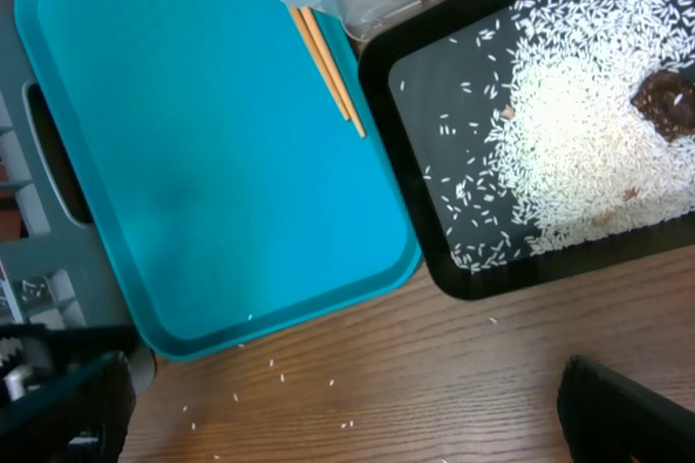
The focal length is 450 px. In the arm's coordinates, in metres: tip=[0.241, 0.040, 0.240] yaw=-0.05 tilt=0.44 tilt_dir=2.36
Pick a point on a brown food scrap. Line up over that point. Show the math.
Brown food scrap: pixel (672, 103)
Going straight down, the gripper lands at: (458, 218)
Gap right in the picture ≈ 0.120 m
Gap up in the picture ≈ 0.076 m
Picture right, in the arm's axes = (cos(yaw), sin(yaw)) = (cos(-0.05), sin(-0.05)) = (0.999, -0.050)
Picture up, in the arm's axes = (-sin(yaw), cos(yaw)) = (0.050, 0.999)
Move = gap right × picture right + gap up × picture up = 0.120 × (0.999, -0.050) + 0.076 × (0.050, 0.999) = (0.124, 0.070) m
New position = tip + move = (0.241, 0.040) + (0.124, 0.070) = (0.365, 0.110) m
Length of the move = √(0.124² + 0.070²) = 0.142 m
Lined up already (within 0.02 m)? 0.142 ≥ 0.02, so no
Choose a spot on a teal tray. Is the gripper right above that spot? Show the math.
Teal tray: pixel (239, 187)
Going straight down, the gripper lands at: (458, 218)
Gap right in the picture ≈ -0.187 m
Gap up in the picture ≈ 0.016 m
Picture right, in the arm's axes = (cos(yaw), sin(yaw)) = (cos(-0.05), sin(-0.05)) = (0.999, -0.050)
Picture up, in the arm's axes = (-sin(yaw), cos(yaw)) = (0.050, 0.999)
Move = gap right × picture right + gap up × picture up = -0.187 × (0.999, -0.050) + 0.016 × (0.050, 0.999) = (-0.186, 0.025) m
New position = tip + move = (0.241, 0.040) + (-0.186, 0.025) = (0.055, 0.065) m
Length of the move = √((-0.186)² + 0.025²) = 0.188 m
Lined up (within 0.02 m)? 0.188 ≥ 0.02, so no
